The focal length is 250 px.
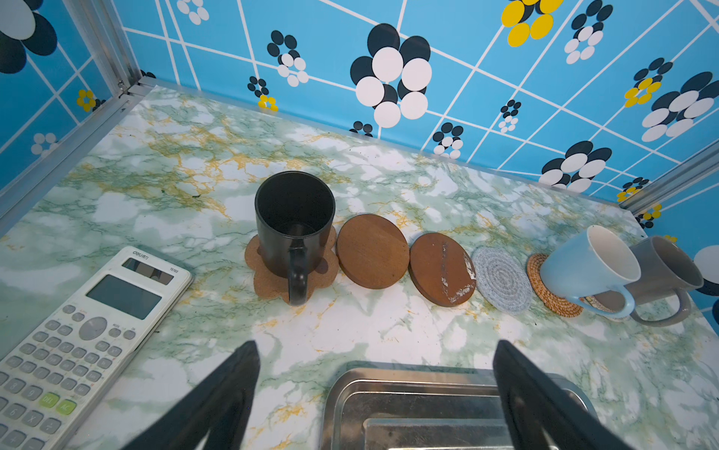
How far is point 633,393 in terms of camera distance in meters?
0.365

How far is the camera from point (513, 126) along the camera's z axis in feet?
1.780

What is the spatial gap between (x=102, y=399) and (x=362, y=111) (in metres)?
0.501

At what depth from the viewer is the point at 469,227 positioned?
460 mm

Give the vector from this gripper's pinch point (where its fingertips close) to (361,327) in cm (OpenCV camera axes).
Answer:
(-1.6, 8.6, 21.7)

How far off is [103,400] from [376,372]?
0.800 ft

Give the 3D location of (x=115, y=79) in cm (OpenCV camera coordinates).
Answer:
(-45.7, -21.0, 44.0)

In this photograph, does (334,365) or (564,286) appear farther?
(564,286)

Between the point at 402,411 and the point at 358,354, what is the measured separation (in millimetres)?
69

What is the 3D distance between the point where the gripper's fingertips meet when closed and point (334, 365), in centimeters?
22.2

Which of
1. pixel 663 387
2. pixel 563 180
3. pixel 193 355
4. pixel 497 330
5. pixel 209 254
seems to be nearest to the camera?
pixel 193 355

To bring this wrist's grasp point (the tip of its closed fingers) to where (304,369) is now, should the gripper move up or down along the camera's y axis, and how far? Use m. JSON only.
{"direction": "down", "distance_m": 0.111}

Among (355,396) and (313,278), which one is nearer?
(355,396)

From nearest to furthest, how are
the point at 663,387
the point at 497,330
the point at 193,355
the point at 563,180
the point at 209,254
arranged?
the point at 193,355 < the point at 209,254 < the point at 497,330 < the point at 663,387 < the point at 563,180

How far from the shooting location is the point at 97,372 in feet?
0.706

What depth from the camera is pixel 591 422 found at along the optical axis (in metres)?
0.060

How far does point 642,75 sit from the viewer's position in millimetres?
465

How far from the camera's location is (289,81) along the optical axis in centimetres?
47.6

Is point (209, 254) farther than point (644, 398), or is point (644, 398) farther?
point (644, 398)

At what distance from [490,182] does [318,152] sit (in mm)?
371

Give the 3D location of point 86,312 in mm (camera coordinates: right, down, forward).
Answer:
(-269, 90, 235)

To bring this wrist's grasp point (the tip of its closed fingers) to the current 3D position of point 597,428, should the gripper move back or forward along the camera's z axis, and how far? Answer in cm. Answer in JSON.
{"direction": "back", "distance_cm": 3.5}

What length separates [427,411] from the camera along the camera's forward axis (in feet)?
0.916

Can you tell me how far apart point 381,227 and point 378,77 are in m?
0.267

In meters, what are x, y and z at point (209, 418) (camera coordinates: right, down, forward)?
(-0.046, 0.055, 0.070)

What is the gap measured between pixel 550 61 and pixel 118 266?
0.678 meters

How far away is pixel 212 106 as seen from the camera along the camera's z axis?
1.465ft
